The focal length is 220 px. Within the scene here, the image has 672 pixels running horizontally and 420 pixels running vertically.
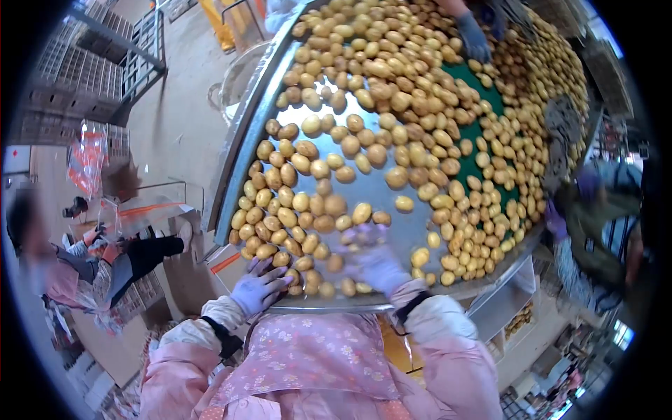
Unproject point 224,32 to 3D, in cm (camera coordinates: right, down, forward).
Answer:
(-73.1, -120.8, 98.6)

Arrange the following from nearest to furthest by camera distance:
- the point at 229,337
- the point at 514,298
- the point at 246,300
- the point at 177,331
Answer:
the point at 177,331 < the point at 229,337 < the point at 246,300 < the point at 514,298

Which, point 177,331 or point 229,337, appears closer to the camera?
point 177,331

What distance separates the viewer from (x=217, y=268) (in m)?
0.682

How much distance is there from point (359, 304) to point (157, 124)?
70.87 inches

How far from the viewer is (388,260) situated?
0.478 meters

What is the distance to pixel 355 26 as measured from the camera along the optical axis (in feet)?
1.427

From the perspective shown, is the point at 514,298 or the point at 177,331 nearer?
the point at 177,331

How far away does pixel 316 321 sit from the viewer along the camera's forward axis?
37.0cm

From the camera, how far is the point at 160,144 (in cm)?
119.3

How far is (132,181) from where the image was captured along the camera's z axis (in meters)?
1.126

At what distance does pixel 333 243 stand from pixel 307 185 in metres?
0.161

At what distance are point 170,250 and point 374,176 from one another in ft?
4.856

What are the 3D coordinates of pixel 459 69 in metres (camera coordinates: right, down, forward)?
(0.388, -0.406, 0.455)

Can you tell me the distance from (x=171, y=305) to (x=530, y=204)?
2.254 m

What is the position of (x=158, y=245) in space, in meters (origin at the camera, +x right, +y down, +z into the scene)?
(-1.251, 0.283, 1.190)

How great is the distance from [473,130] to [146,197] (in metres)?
1.867

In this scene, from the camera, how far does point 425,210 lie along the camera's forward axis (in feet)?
1.690

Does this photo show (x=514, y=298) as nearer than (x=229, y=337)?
No

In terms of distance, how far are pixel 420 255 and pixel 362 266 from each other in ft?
0.508

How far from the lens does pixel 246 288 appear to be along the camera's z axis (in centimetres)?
47.0

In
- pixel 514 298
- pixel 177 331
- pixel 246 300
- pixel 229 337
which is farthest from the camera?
pixel 514 298

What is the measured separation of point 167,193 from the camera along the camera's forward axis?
119.7 cm
